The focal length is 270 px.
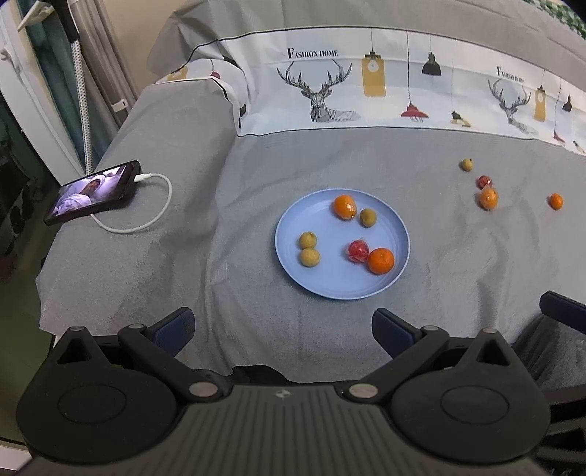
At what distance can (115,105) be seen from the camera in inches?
25.55

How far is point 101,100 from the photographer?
25.54 inches

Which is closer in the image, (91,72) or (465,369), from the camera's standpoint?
(465,369)

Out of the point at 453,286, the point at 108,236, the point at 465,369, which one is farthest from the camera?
the point at 453,286

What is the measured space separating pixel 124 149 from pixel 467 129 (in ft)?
2.537

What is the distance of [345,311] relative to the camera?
0.350 meters

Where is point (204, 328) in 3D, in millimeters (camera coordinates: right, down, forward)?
(-106, 111, 334)

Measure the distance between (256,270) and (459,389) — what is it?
0.356 m

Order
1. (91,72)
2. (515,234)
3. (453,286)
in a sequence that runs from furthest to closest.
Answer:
(91,72), (515,234), (453,286)

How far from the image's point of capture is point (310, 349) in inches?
12.94

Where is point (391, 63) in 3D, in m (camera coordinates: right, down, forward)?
(0.277, -0.475, 0.558)

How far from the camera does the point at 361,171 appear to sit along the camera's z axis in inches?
19.66

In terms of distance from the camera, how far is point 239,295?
37.8 centimetres

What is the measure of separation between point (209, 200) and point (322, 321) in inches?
10.42

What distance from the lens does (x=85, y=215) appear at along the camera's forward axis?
27.8 cm

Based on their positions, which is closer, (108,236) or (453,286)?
(108,236)

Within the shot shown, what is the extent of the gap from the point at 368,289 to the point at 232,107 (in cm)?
47.1

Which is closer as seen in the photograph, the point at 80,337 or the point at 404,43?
the point at 80,337

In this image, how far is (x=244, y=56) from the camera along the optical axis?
56.9 centimetres

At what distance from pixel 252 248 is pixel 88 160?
574 millimetres

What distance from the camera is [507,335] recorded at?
28.3cm

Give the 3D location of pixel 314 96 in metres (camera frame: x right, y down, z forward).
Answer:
(0.077, -0.387, 0.636)

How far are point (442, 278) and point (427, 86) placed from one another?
0.558 m
